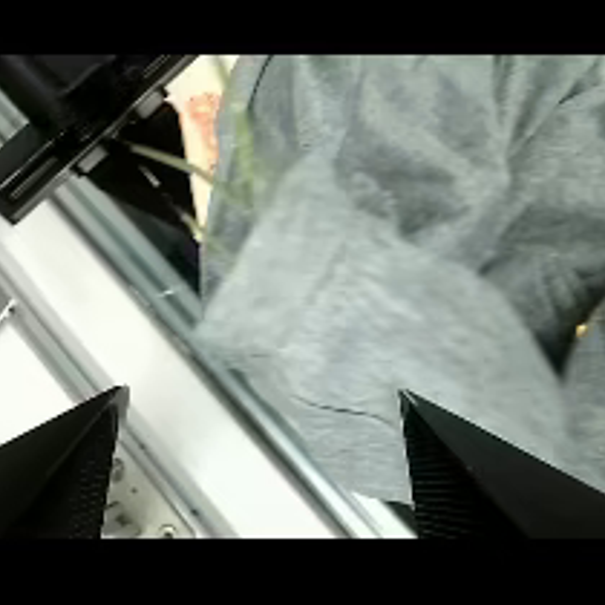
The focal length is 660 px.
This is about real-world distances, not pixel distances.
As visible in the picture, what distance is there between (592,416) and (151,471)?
0.342 meters

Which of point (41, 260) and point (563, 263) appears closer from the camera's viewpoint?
point (563, 263)

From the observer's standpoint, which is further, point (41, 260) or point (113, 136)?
point (41, 260)

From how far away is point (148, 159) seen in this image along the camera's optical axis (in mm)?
346

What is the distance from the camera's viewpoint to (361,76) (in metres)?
0.438

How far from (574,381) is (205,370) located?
0.916ft

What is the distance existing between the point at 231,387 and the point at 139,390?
0.295ft

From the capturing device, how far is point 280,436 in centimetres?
51.9

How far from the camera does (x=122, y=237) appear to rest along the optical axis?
22.48 inches

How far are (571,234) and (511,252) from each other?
0.039 metres

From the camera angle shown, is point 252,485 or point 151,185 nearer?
point 151,185

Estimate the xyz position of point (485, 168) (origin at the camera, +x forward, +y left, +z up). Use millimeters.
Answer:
(419, -112, 82)

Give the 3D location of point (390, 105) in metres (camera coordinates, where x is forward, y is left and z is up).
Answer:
(0.433, -0.056, 0.126)

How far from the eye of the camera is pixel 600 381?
15.34 inches

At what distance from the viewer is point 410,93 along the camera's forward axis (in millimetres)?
430

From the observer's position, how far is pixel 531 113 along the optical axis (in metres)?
0.447

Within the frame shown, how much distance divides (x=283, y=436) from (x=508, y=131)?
0.272 metres

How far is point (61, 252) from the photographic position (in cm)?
59.6

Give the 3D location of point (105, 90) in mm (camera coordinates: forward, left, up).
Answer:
(304, 91, 98)

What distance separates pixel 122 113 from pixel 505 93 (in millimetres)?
246

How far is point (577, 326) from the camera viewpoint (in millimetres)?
439
